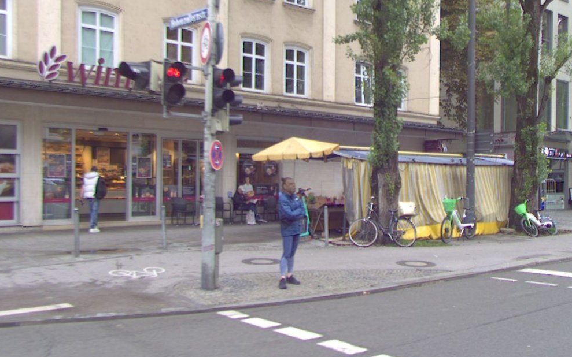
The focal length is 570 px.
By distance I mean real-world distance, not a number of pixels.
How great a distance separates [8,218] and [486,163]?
13.5 metres

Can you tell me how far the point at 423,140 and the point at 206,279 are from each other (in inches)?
703

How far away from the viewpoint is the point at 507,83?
51.5 feet

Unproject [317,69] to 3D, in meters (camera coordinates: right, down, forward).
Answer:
(1.20, -3.89, 21.24)

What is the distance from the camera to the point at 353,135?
2220 cm

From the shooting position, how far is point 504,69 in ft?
51.5

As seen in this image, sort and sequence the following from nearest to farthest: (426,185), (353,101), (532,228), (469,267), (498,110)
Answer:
(469,267) → (426,185) → (532,228) → (353,101) → (498,110)

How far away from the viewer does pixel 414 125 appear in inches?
874

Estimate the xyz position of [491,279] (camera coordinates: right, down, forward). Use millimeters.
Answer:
(3401, 1603, 9156)

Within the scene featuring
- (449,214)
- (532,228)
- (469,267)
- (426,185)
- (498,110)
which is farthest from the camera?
(498,110)

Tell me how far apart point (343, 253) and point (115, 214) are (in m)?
10.6

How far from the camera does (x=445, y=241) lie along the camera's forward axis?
14006 mm

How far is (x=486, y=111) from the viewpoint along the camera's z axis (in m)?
33.7

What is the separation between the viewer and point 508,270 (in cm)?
1020

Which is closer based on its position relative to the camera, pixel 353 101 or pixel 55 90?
pixel 55 90

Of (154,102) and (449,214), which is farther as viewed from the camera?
(154,102)

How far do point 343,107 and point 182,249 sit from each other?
11.7m

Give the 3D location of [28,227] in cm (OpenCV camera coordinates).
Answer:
(-670, 126, 1577)

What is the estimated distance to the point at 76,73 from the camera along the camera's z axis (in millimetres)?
15216

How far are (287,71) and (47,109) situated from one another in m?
9.88

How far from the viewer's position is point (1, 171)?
15485 mm

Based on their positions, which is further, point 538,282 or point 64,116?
point 64,116

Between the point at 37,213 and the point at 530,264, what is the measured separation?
40.7 ft
